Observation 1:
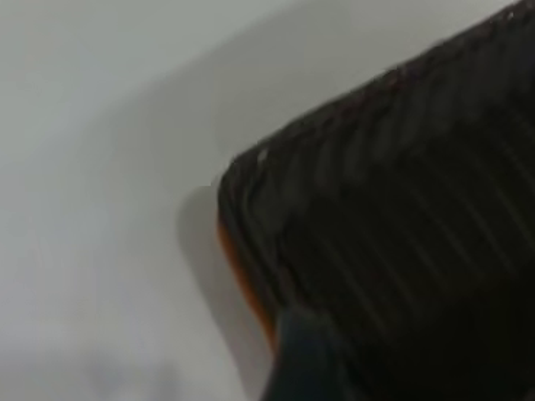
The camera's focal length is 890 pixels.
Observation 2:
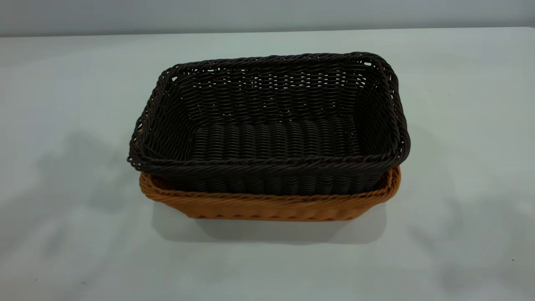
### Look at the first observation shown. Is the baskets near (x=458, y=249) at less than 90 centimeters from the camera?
Yes

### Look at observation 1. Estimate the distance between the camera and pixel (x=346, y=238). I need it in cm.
56.9

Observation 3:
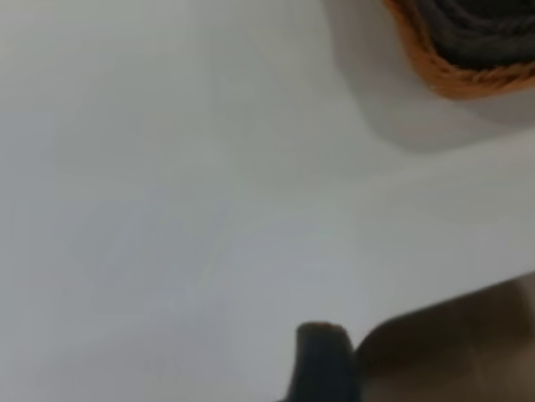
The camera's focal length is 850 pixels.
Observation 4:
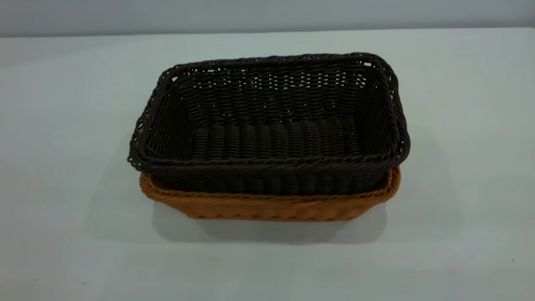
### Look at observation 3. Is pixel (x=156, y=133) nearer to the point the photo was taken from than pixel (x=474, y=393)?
Yes

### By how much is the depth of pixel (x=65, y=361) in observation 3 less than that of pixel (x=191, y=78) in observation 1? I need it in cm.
12.2

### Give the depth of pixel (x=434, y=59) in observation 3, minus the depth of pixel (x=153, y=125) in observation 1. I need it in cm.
-15.0

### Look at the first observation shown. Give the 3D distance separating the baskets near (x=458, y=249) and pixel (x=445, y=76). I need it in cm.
11.1

